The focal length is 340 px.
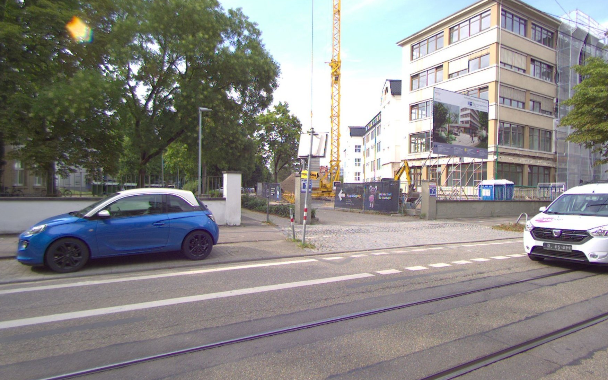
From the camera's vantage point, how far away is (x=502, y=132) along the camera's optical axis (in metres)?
43.5

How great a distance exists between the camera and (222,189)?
12.5m

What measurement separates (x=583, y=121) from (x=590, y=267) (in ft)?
54.8

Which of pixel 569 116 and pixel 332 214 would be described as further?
pixel 569 116

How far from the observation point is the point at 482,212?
20.0 meters

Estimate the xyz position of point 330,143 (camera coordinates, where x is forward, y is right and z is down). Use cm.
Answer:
(4250, 328, -561)

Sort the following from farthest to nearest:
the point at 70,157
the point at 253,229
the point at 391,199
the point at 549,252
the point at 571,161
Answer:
the point at 571,161, the point at 391,199, the point at 70,157, the point at 253,229, the point at 549,252

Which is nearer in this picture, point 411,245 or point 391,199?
point 411,245

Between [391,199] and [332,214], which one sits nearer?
[332,214]

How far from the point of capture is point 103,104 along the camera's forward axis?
1509 cm

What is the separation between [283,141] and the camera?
155ft

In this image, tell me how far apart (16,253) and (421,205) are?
53.3 ft

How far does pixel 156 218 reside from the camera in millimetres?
6925

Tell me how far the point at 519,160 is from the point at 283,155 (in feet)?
91.5

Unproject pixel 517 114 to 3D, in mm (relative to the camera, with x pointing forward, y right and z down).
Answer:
(37647, 23605, -8030)

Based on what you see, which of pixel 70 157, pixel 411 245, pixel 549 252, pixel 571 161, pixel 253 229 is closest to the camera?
pixel 549 252

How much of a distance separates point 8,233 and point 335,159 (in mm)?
35452

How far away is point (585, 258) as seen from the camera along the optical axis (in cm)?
775

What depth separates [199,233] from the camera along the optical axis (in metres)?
7.40

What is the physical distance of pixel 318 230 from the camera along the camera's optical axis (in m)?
11.4

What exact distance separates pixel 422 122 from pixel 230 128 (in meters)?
32.1

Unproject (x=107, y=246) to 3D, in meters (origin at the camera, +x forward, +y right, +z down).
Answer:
(6.50, -3.73, 1.04)

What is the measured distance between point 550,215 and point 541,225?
0.95 ft
